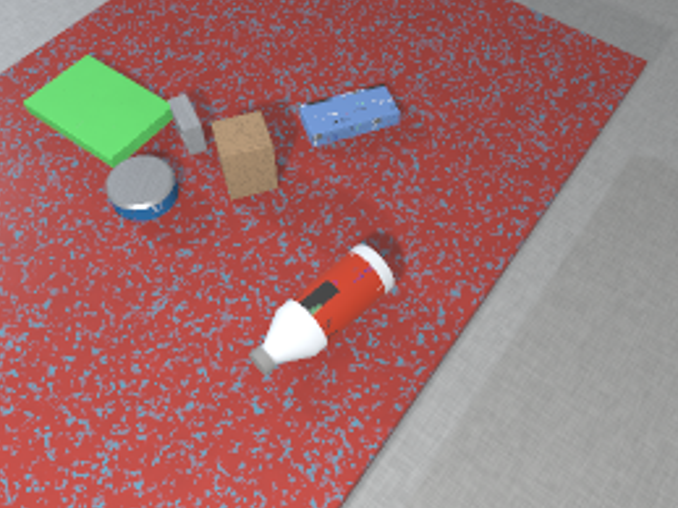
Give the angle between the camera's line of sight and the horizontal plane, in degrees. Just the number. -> 59
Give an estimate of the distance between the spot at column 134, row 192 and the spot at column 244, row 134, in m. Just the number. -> 0.155
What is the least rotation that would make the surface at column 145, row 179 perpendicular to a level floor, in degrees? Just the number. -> 90
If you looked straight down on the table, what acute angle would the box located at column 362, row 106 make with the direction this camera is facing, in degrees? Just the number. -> 69
